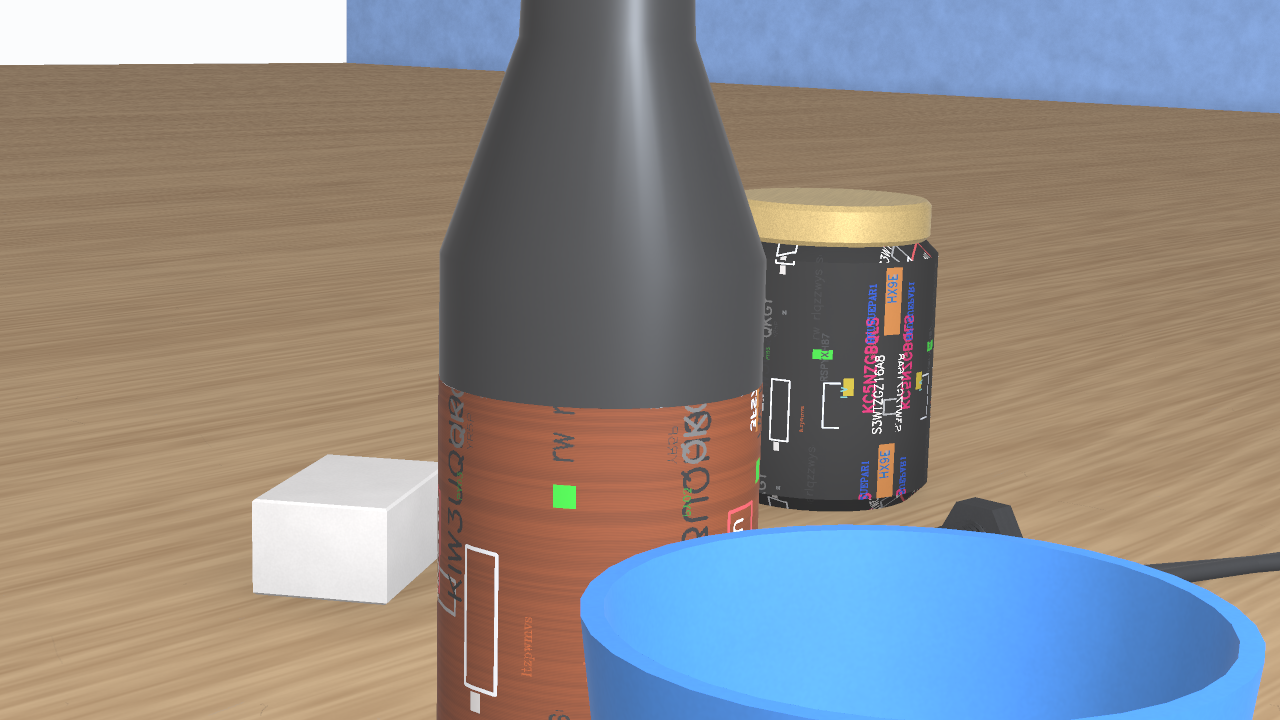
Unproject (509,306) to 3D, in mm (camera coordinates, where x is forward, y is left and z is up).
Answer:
(338, 22, 9)

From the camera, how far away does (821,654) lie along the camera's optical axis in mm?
288

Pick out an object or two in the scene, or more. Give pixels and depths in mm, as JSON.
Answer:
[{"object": "jar", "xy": [845, 346], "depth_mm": 714}]

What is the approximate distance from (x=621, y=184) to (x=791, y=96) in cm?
402.1

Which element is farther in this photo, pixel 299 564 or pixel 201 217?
pixel 201 217

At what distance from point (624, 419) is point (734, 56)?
4.699 metres

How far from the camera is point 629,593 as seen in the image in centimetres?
26.4

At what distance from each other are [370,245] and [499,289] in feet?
3.862

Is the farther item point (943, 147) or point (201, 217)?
point (943, 147)

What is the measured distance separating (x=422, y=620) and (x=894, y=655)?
32.2 centimetres

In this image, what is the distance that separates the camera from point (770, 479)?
2.392 ft

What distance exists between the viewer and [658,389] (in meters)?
0.338

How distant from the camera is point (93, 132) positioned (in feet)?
8.744

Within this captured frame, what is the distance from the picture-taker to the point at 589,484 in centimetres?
33.9

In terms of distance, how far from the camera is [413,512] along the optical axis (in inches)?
24.65

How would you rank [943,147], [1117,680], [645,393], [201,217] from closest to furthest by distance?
[1117,680] < [645,393] < [201,217] < [943,147]

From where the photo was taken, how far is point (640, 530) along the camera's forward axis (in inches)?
13.43

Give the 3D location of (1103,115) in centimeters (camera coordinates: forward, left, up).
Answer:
(378.1, -89.1, 47.0)
